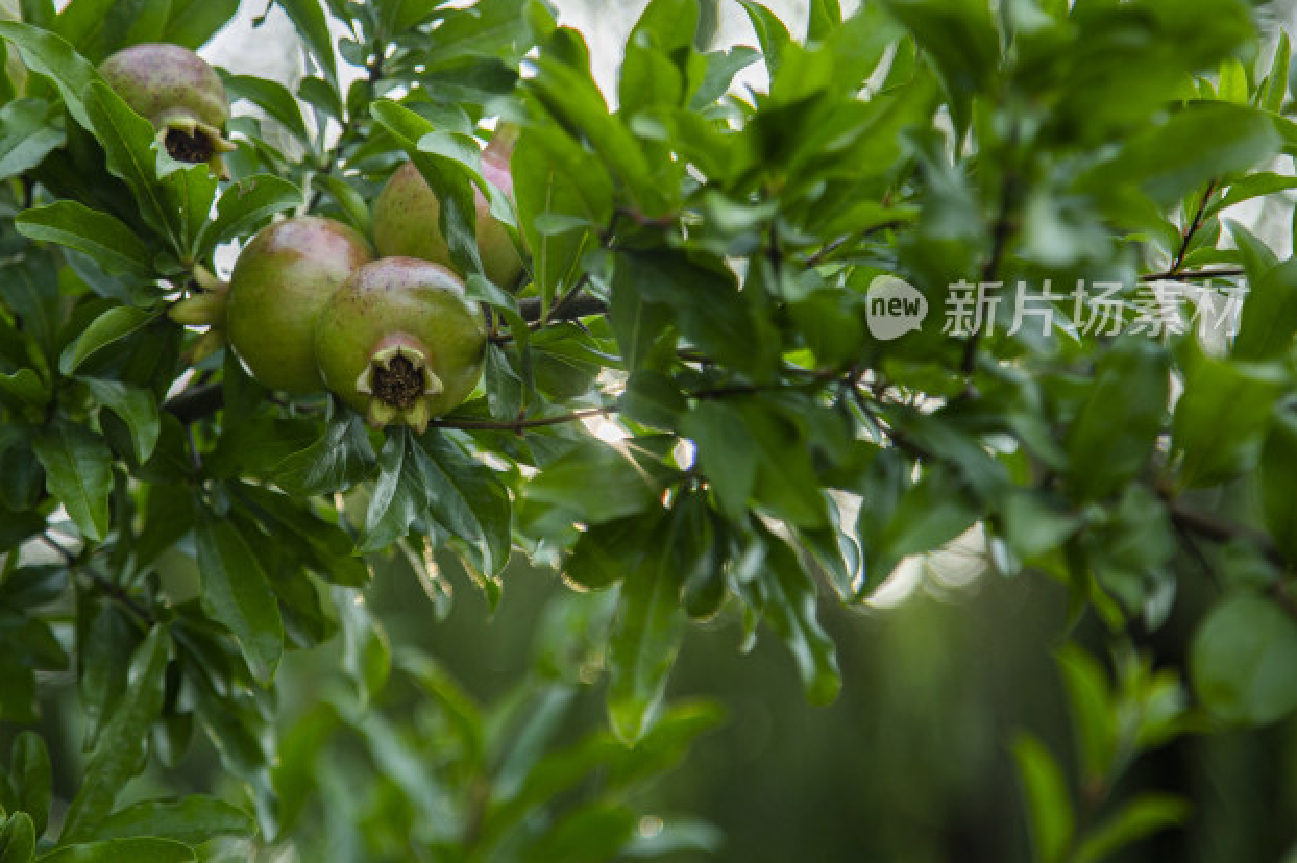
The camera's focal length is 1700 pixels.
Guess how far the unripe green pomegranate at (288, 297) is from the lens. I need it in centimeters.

~48.2 cm

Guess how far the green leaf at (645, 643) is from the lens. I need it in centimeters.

~46.0 cm

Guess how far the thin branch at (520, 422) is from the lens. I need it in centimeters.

~47.3 cm

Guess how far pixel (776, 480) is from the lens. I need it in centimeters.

~41.9 cm

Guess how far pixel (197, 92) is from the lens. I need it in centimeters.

~53.2 cm

